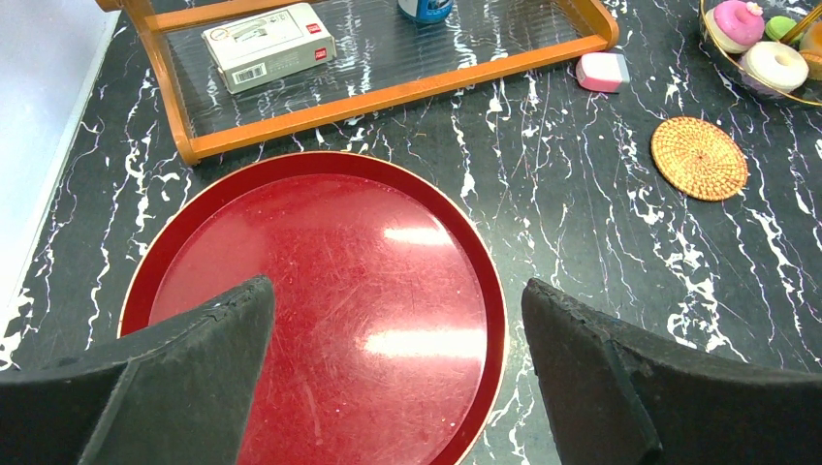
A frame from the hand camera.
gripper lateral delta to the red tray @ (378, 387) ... 17mm to the left
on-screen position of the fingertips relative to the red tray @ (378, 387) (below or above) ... above
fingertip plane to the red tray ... 39mm
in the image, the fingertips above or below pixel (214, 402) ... above
